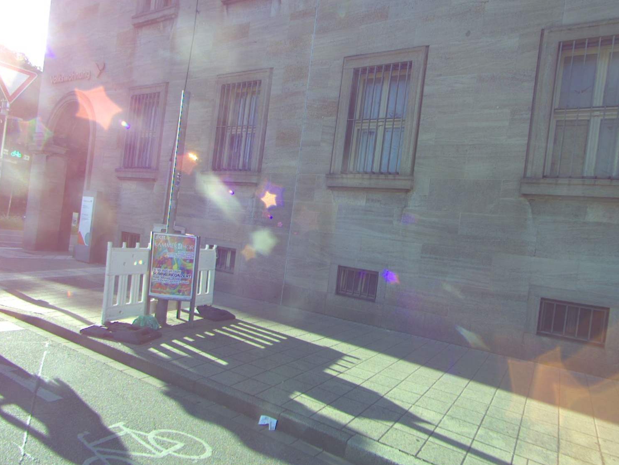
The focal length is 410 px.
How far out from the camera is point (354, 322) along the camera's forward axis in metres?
7.36

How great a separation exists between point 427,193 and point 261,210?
351 centimetres

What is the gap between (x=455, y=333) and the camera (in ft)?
21.1

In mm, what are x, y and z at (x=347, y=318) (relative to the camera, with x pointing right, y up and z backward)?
(694, -1516, -7459)

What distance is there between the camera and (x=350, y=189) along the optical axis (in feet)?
24.8

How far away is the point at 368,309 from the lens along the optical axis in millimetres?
7247

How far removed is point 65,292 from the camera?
25.2ft

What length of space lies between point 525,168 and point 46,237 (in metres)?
14.3

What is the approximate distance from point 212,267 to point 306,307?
2051 mm

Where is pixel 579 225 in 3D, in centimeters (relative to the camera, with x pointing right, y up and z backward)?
(380, 9, -574)

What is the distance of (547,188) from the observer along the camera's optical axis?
592 centimetres

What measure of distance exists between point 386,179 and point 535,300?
9.64 feet

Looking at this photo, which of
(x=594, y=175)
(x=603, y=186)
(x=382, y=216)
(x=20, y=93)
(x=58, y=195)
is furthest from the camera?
(x=58, y=195)

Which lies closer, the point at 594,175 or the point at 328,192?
the point at 594,175

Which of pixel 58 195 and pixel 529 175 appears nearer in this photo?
pixel 529 175

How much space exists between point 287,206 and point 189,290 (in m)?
3.24

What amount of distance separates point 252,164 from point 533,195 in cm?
543

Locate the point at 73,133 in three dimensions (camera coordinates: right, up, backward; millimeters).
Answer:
(-8164, 3273, -14235)

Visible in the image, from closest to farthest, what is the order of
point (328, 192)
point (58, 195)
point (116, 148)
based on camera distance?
point (328, 192)
point (116, 148)
point (58, 195)

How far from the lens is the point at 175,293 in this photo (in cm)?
568

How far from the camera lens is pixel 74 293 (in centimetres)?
758

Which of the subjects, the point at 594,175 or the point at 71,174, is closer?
the point at 594,175

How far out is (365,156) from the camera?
25.8 feet
